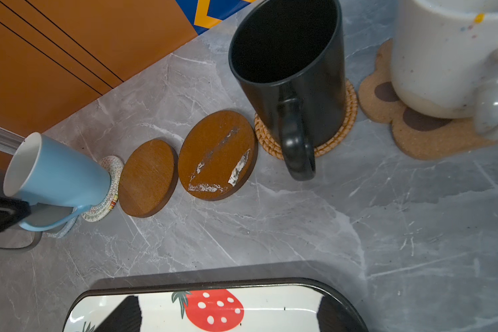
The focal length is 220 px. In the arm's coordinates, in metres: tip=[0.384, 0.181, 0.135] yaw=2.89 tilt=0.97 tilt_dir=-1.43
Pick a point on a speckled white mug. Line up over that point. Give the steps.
Speckled white mug: at (476, 57)
Going straight down, the gripper lands at: (294, 293)
Gap right in the image ≈ 0.124 m
Gap up in the image ≈ 0.108 m
Image right, in the arm's axes = (cos(yaw), sin(yaw)) = (cos(2.89), sin(2.89)) = (-0.969, 0.249)
Image up, in the arm's axes = (-sin(yaw), cos(yaw)) = (-0.249, -0.969)
Move = gap right · image right + gap up · image up = 0.124 · (-0.969, 0.249) + 0.108 · (-0.249, -0.969) = (-0.147, -0.074) m
Target = tip + move = (0.384, 0.181) + (-0.147, -0.074) = (0.237, 0.107) m
Distance to move = √((-0.147)² + (-0.074)²) = 0.165 m
Lined up before the move (within 0.02 m)? 0.165 ≥ 0.02, so no
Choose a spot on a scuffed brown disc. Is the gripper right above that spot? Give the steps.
Scuffed brown disc: at (218, 153)
Going straight down, the gripper lands at: (294, 293)
Gap right in the image ≈ -0.074 m
Gap up in the image ≈ 0.141 m
Image right, in the arm's axes = (cos(yaw), sin(yaw)) = (cos(2.89), sin(2.89)) = (-0.969, 0.249)
Image up, in the arm's axes = (-sin(yaw), cos(yaw)) = (-0.249, -0.969)
Move = gap right · image right + gap up · image up = -0.074 · (-0.969, 0.249) + 0.141 · (-0.249, -0.969) = (0.037, -0.155) m
Target = tip + move = (0.384, 0.181) + (0.037, -0.155) = (0.421, 0.026) m
Distance to move = √(0.037² + (-0.155)²) = 0.159 m
Lined up (within 0.02 m)? 0.159 ≥ 0.02, so no
